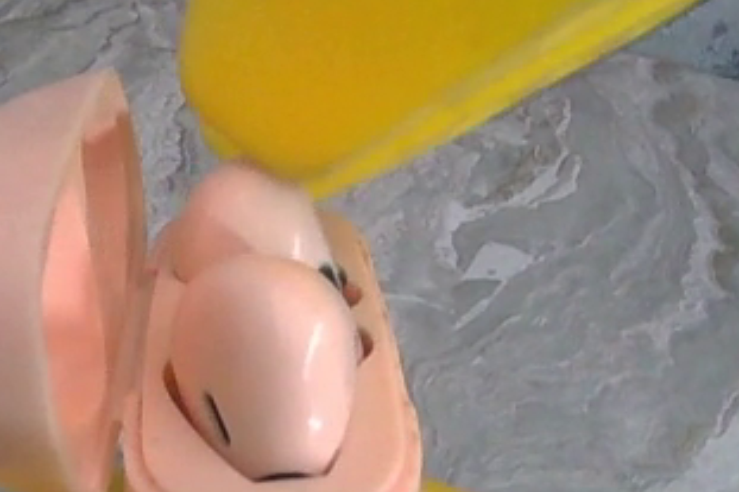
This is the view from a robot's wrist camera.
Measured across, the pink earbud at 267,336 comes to 1.2 centimetres.
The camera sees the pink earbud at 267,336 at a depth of 5.8 centimetres.
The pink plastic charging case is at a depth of 5.3 centimetres.
